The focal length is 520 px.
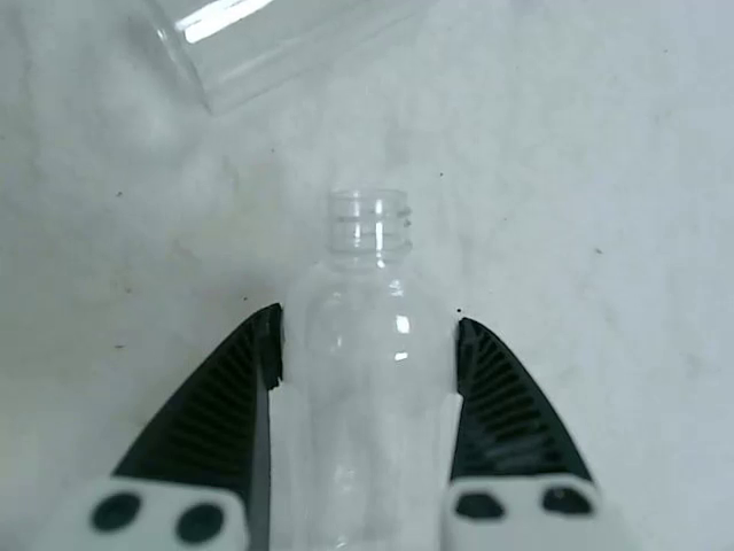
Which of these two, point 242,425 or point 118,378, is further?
point 118,378

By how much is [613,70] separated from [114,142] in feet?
0.576

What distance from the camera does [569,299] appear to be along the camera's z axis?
18.4 centimetres

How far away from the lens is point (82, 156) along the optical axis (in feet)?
0.503

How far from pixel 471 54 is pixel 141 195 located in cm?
12.0

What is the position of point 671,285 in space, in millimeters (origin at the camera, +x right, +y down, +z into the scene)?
(110, 3, 193)

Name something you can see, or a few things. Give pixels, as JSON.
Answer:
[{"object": "uncapped bottle", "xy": [369, 224]}]

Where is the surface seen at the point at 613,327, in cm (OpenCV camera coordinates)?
(8.5, 1.9, 18.7)

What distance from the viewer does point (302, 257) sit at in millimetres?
165

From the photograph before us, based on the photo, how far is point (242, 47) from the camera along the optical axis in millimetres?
165

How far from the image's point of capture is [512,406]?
0.328ft

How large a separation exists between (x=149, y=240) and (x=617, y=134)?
0.549 ft

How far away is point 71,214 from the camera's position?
153 millimetres

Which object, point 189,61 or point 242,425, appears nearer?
point 242,425

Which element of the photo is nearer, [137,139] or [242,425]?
[242,425]

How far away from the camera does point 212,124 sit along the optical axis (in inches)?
6.36

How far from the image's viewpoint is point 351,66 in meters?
0.173

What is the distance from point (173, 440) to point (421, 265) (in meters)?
0.102
